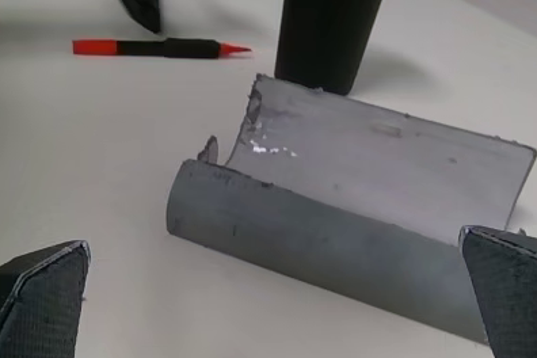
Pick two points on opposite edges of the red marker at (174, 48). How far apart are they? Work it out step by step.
True span: about 14.4 cm
Opposite edges: (73, 48), (247, 48)
Span in pixels = 247 - 73 = 174 px
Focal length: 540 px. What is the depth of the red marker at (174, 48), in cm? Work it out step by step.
Depth = focal length * true span / span in pixels = 540 * 14.4 / 174 = 44.7 cm
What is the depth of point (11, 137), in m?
0.300
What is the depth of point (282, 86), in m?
0.290
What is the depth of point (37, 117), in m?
0.321
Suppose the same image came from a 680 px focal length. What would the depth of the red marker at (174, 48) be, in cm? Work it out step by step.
Depth = focal length * true span / span in pixels = 680 * 14.4 / 174 = 56.3 cm
